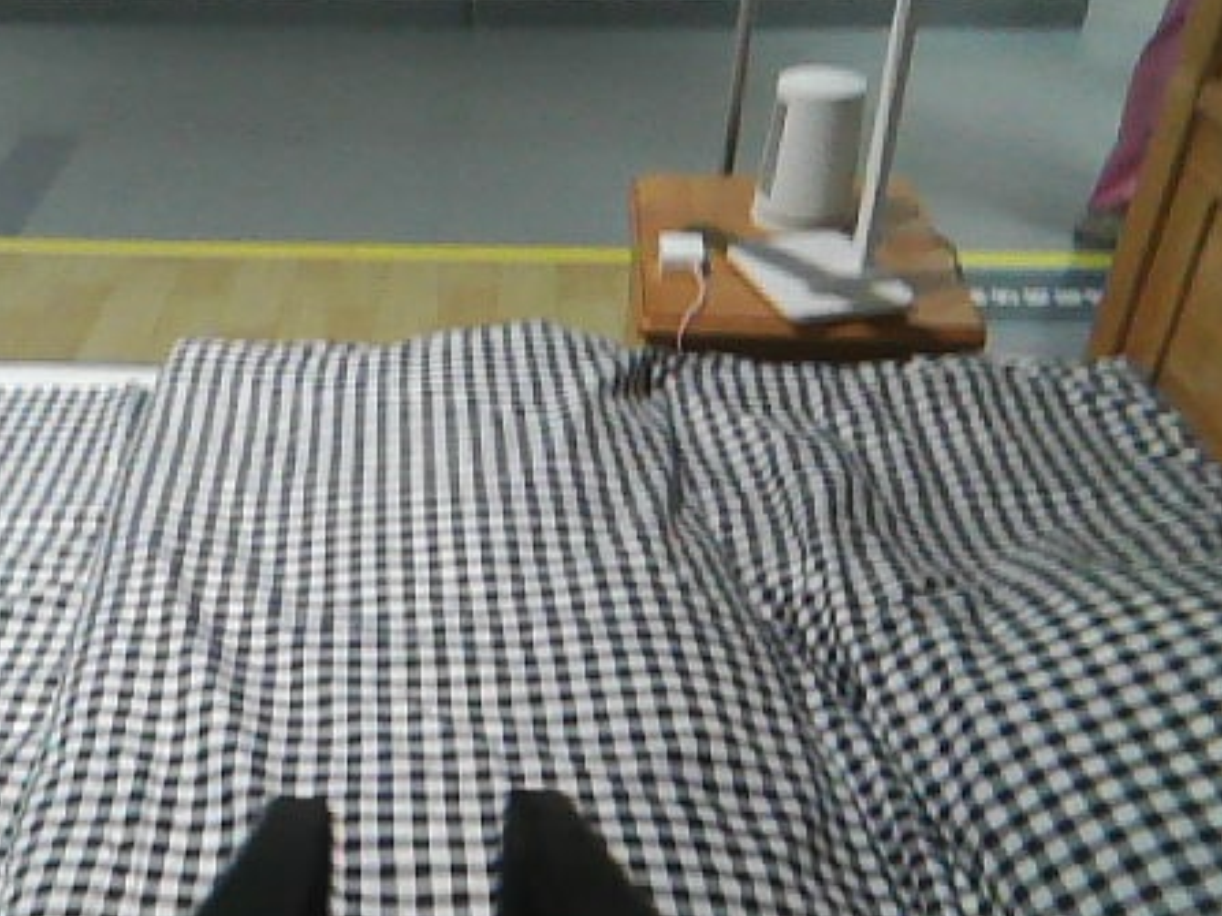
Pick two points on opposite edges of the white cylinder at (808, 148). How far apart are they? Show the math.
Physical span ≈ 19.7 cm
Edge pixels: (803, 227), (815, 66)
Span in the image = √((815 - 803)² + (227 - 66)²) = 161 px
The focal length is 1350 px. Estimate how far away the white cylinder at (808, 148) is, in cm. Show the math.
Distance from the camera = focal length · physical span / span in the image = 1350 · 19.7 / 161 = 165.2 cm
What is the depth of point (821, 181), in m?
1.745
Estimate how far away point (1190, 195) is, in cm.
129.5
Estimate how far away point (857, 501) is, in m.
1.163
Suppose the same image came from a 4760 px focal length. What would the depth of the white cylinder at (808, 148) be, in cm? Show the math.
Distance from the camera = focal length · physical span / span in the image = 4760 · 19.7 / 161 = 582.4 cm
